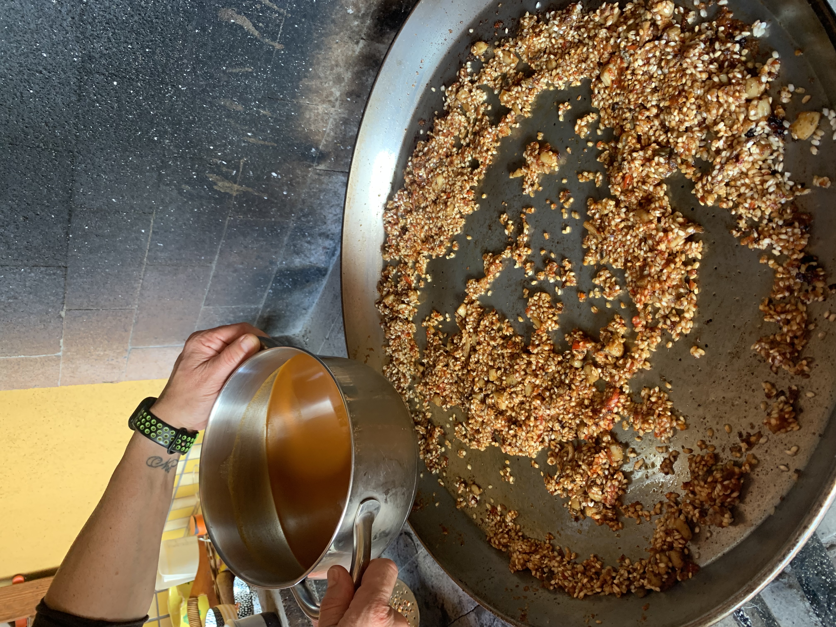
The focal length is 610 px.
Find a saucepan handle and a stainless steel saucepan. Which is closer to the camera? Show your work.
Saucepan handle: pixel (356, 558), depth ~ 44.5 cm
Stainless steel saucepan: pixel (252, 491), depth ~ 56.1 cm
Comparison: 44.5 < 56.1
Answer: saucepan handle
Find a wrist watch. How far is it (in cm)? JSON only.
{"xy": [161, 429], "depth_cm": 57.5}
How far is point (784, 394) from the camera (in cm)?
41.3
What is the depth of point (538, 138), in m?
0.551
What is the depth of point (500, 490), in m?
0.583
